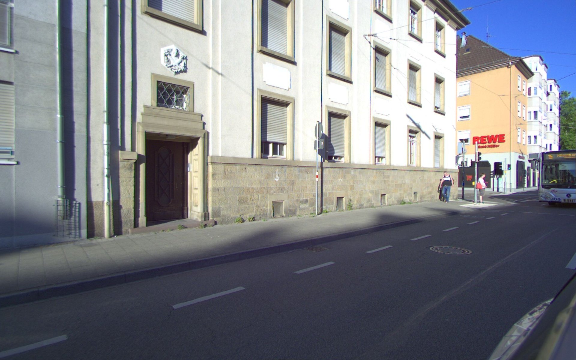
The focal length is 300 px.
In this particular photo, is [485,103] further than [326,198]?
Yes

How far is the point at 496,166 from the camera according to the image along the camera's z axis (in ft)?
106

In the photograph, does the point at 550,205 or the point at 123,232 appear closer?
the point at 123,232

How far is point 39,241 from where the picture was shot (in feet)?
19.0

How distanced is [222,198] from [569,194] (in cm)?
1750

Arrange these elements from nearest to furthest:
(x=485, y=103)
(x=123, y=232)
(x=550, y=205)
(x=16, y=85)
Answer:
(x=16, y=85)
(x=123, y=232)
(x=550, y=205)
(x=485, y=103)

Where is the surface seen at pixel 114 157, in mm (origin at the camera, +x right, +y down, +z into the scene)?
(-3842, -407, 6733)

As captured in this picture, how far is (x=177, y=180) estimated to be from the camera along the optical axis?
27.7 ft

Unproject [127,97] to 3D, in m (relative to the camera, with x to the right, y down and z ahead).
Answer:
(-3.65, -1.77, 6.96)

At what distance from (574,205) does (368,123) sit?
38.9ft

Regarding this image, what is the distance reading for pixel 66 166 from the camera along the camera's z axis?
6052mm

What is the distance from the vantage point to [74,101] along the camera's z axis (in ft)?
20.3

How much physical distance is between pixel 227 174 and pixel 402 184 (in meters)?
9.99

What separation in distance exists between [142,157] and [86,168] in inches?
46.2

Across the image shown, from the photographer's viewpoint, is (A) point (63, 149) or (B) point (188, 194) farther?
(B) point (188, 194)

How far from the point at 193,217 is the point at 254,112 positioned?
3.57 metres

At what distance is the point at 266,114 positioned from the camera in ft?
32.3

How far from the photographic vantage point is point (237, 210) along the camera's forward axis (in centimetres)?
878

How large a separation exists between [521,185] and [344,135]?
30.9 m

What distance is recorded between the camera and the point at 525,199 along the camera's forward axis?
19460mm

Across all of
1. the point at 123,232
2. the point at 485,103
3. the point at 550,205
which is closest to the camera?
the point at 123,232

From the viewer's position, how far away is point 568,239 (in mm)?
6982

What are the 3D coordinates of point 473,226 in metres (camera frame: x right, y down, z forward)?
(5.88, 1.48, 9.26)
